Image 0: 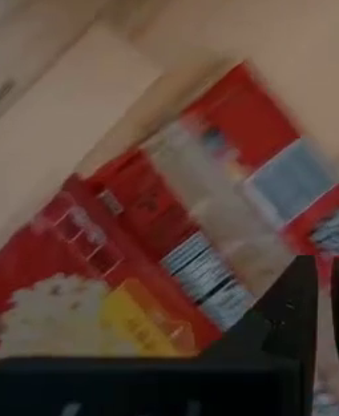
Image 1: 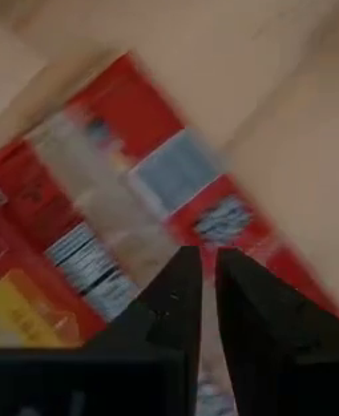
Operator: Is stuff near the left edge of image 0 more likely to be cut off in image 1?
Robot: Yes
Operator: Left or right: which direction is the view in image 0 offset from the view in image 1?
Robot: Left
